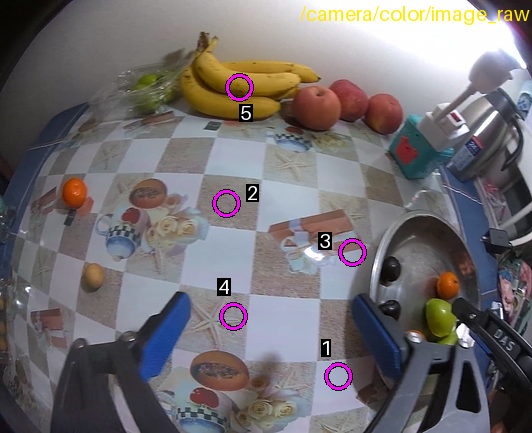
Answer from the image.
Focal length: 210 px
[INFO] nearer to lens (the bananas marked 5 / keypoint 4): Keypoint 4.
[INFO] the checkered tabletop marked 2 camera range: 20.9 cm.
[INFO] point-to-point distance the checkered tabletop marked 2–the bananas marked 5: 16.9 cm.
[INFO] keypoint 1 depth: 15.5 cm.
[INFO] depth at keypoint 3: 20.6 cm.
